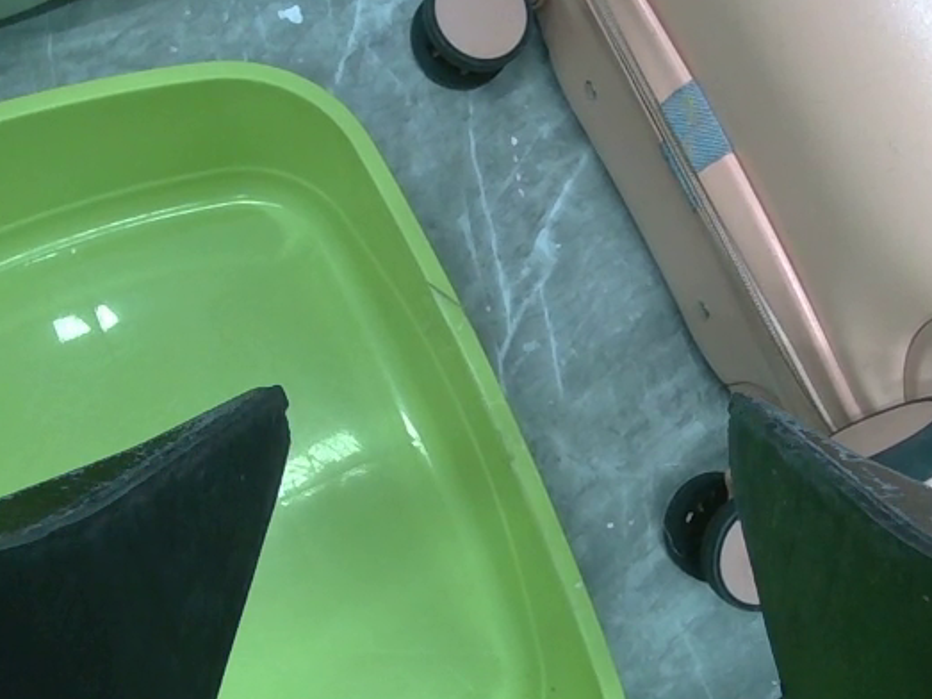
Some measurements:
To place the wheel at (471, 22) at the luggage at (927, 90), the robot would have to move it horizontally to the right in the image.
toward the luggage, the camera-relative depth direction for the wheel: closer
